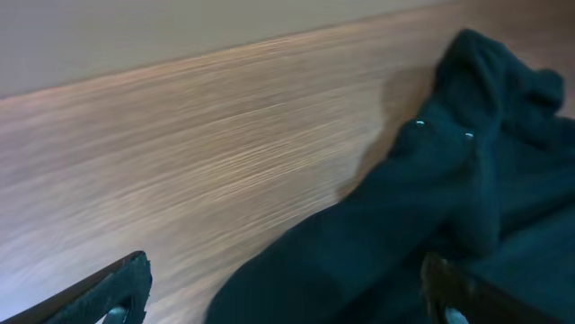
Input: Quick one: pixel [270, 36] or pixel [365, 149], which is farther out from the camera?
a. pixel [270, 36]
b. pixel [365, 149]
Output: a. pixel [270, 36]
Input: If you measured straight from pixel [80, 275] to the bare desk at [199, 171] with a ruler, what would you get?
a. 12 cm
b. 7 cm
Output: a. 12 cm
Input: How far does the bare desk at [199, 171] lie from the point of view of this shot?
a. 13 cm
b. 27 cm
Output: b. 27 cm
